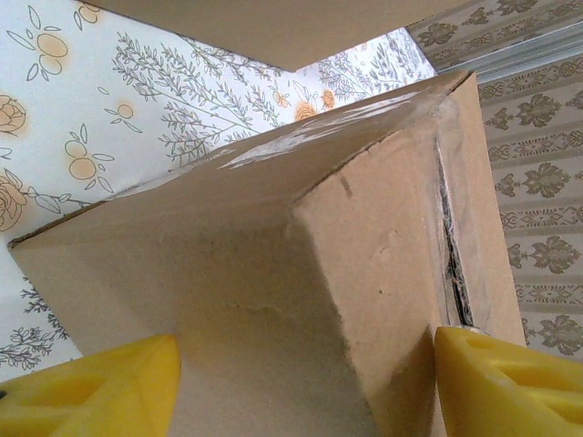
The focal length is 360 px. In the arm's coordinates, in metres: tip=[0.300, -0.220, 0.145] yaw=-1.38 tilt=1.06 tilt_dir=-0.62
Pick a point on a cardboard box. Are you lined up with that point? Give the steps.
Cardboard box: pixel (290, 255)
Where the gripper would land if lowered vertically: (301, 348)
Gap right in the picture ≈ -0.033 m
Gap up in the picture ≈ 0.022 m
Picture right, in the arm's axes = (cos(yaw), sin(yaw)) = (cos(-1.38), sin(-1.38)) = (0.190, -0.982)
Picture up, in the arm's axes = (-sin(yaw), cos(yaw)) = (0.982, 0.190)
Move = gap right × picture right + gap up × picture up = -0.033 × (0.190, -0.982) + 0.022 × (0.982, 0.190) = (0.015, 0.037) m
New position = tip + move = (0.300, -0.220) + (0.015, 0.037) = (0.315, -0.183) m
Length of the move = √(0.015² + 0.037²) = 0.040 m
Lined up (within 0.02 m)? 0.040 ≥ 0.02, so no
